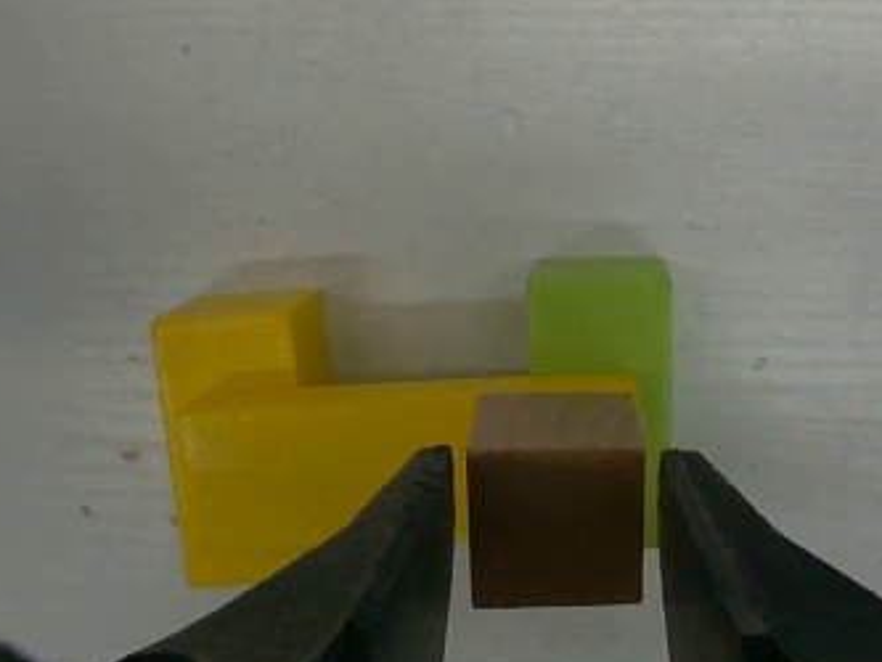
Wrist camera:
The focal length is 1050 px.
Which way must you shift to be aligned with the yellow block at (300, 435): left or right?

Left

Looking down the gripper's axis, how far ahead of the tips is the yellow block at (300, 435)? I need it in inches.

Around 0.6 inches

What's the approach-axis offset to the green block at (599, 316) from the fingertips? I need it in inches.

Around 1.3 inches

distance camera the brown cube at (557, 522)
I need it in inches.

Around 5.7 inches

